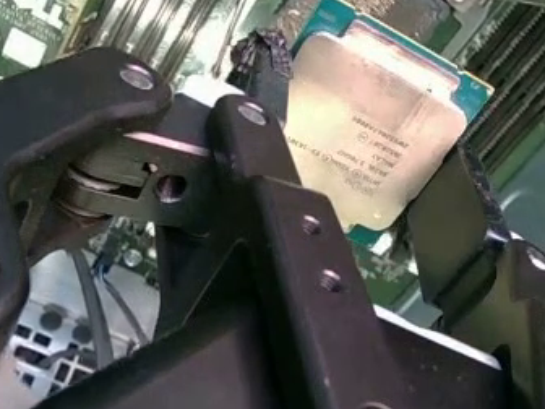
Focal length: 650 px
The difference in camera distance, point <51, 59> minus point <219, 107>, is 128 millimeters.
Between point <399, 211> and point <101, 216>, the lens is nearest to point <101, 216>.
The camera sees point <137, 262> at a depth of 291 millimeters.
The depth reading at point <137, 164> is 104 millimeters.
